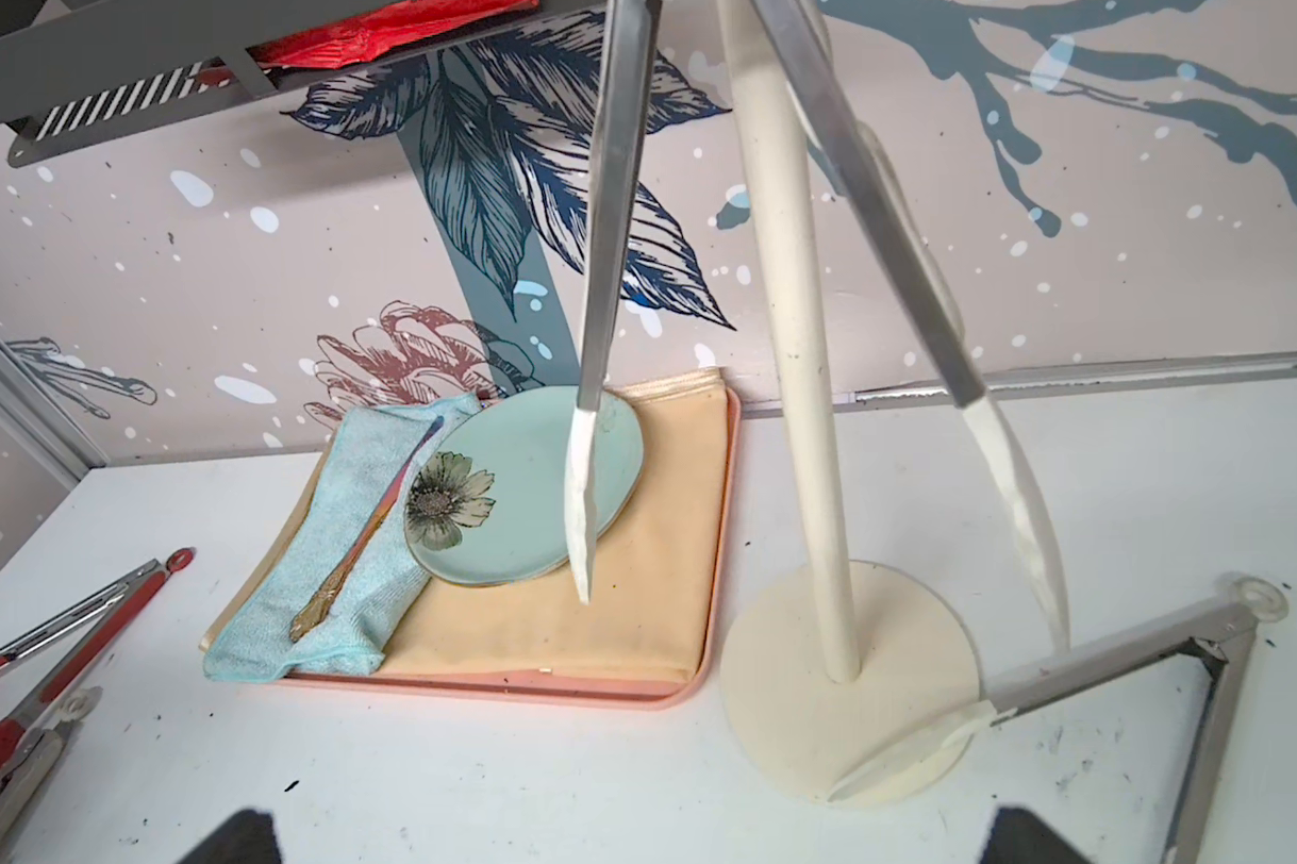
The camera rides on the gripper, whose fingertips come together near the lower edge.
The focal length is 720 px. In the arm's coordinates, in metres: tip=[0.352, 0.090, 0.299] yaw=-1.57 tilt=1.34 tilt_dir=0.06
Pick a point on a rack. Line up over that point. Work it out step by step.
Rack: at (79, 51)
Where the gripper would land: below the picture
Offset right in the picture ≈ -0.256 m
Offset up in the picture ≈ 0.328 m
Picture right, in the arm's axes = (cos(yaw), sin(yaw)) = (cos(-1.57), sin(-1.57)) = (0.001, -1.000)
Picture up, in the arm's axes = (-sin(yaw), cos(yaw)) = (1.000, 0.001)
Move = offset right * picture right + offset up * picture up = -0.256 * (0.001, -1.000) + 0.328 * (1.000, 0.001) = (0.328, 0.256) m
New position = tip + move = (0.352, 0.090) + (0.328, 0.256) = (0.680, 0.346) m
Length of the move = sqrt(0.328^2 + 0.256^2) = 0.416 m
Lined up before moving (within 0.02 m)? 0.416 >= 0.02, so no
